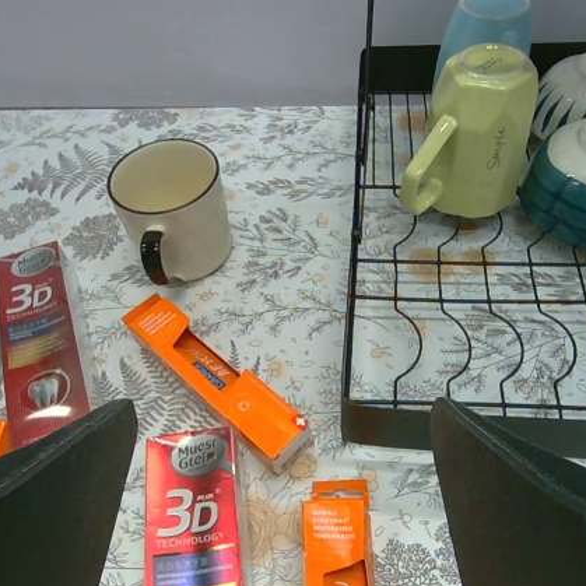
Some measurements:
Seen through the front of a slide of this image, which side holds the red carton at x=195, y=560, right or left?
A) left
B) right
A
Would lifting the yellow-green cup at x=474, y=126 straight up in the picture leave it on the left side of the image?
A) no
B) yes
A
Would you be wrong to say the yellow-green cup at x=474, y=126 is in neither the centre nor the right of the picture?
A) yes
B) no
A
